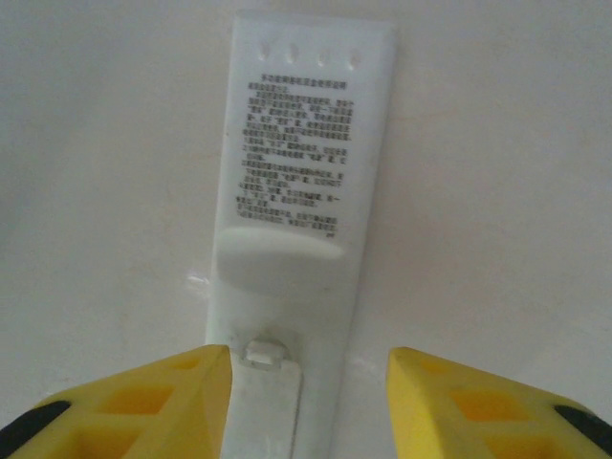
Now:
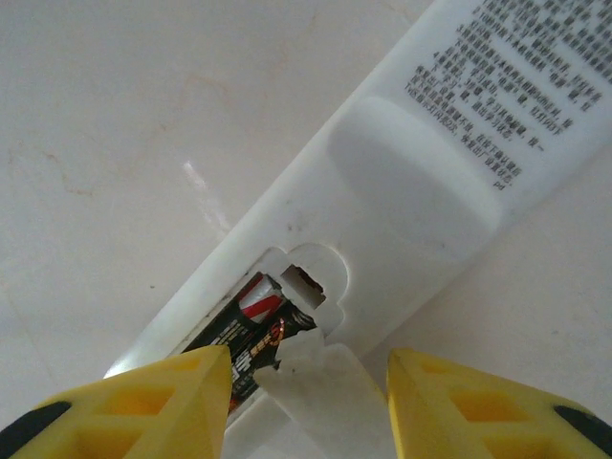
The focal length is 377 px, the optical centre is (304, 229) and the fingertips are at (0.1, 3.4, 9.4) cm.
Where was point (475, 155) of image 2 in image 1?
[303, 227]
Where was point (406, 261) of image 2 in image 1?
[313, 311]
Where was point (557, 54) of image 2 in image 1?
[305, 144]
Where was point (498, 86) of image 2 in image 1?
[287, 181]
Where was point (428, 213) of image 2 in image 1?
[303, 276]
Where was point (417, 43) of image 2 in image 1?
[227, 184]
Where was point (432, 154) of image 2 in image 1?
[279, 242]
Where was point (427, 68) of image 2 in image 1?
[241, 195]
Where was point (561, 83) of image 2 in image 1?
[319, 157]
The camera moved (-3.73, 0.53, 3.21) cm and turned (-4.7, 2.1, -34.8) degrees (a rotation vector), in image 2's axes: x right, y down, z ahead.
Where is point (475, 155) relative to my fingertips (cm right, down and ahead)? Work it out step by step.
In image 1: (303, 227)
Lens distortion: small
Without the rotation = (303, 227) rotated by (4.7, -2.1, 34.8) degrees = (300, 194)
Shift in x = 300 - 475 = -175 px
Pixels from centre = 300 - 304 = -4 px
Depth = (focal length * move right - pixels from centre * move ahead) / shift = (377 * (-3.73) - (-4) * 3.21) / (-175) = (-1406.21 - (-12.84)) / (-175) = -1393.37 / (-175) = 8.0 cm
Right of the camera = (x - centre x) * depth / focal length = (475 - 304) * 8.0 / 377 = 3.6 cm
Down from the camera = (y - centre y) * depth / focal length = (155 - 229) * 8.0 / 377 = -1.6 cm
From the fingertips = (right, down, depth) - fingertips = (3.6, -1.6, 8.0) - (0.1, 3.4, 9.4) = (3.5, -5.0, -1.4) cm
Between the fingers? no
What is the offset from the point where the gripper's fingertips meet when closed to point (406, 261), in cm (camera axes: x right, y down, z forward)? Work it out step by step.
In image 1: (313, 311)
Lens distortion: small
Without the rotation = (313, 311) rotated by (4.7, -2.1, 34.8) degrees = (261, 268)
Shift in x = 261 - 406 = -145 px
Pixels from centre = 261 - 304 = -43 px
Depth = (focal length * move right - pixels from centre * move ahead) / shift = (377 * (-3.73) - (-43) * 3.21) / (-145) = (-1406.21 - (-138.03)) / (-145) = -1268.18 / (-145) = 8.7 cm
Right of the camera = (x - centre x) * depth / focal length = (406 - 304) * 8.7 / 377 = 2.4 cm
Down from the camera = (y - centre y) * depth / focal length = (261 - 229) * 8.7 / 377 = 0.7 cm
From the fingertips = (right, down, depth) - fingertips = (2.4, 0.7, 8.7) - (0.1, 3.4, 9.4) = (2.3, -2.7, -0.7) cm
Between the fingers? no
